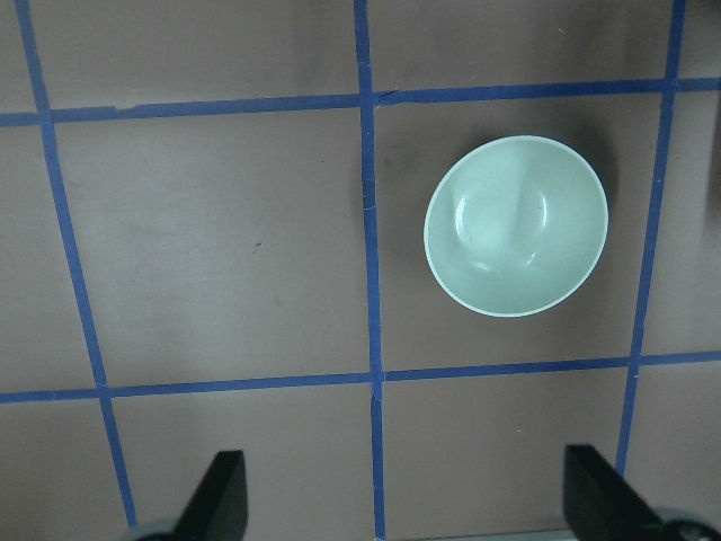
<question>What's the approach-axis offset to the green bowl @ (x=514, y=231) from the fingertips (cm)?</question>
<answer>Approximately 27.8 cm.</answer>
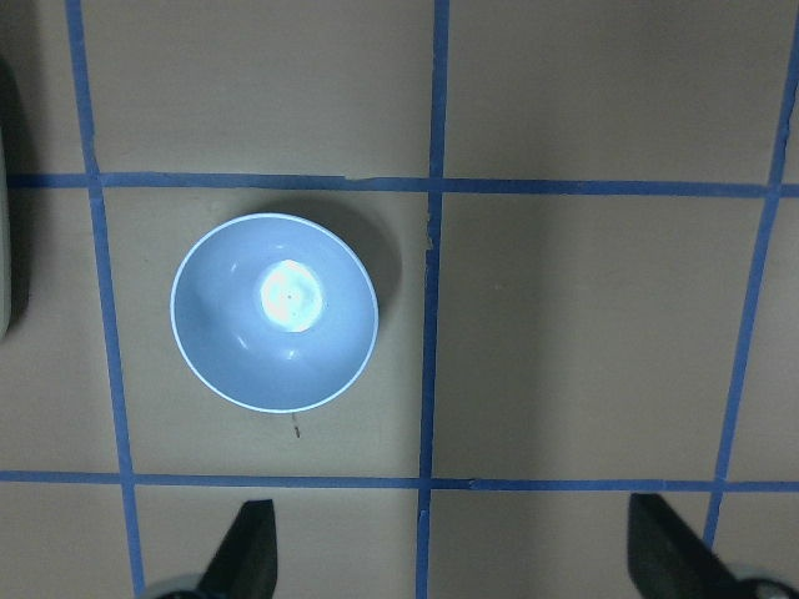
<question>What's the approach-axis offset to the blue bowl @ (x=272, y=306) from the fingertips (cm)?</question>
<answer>Approximately 27.1 cm.</answer>
